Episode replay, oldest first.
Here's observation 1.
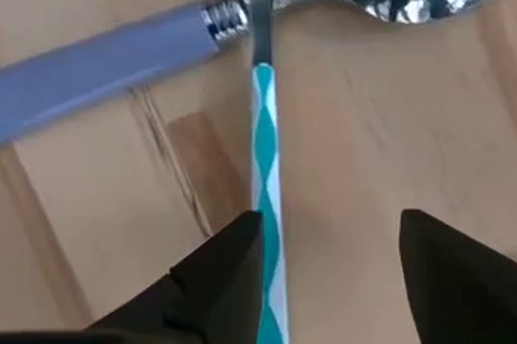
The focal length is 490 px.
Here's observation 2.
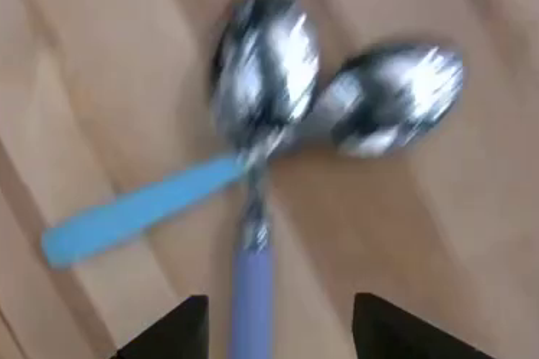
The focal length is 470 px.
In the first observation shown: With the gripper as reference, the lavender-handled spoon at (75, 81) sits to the left.
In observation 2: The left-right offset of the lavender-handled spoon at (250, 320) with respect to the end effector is 0.7 cm to the left.
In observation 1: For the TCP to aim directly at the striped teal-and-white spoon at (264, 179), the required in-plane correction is 1.7 cm to the left and 0.9 cm up.
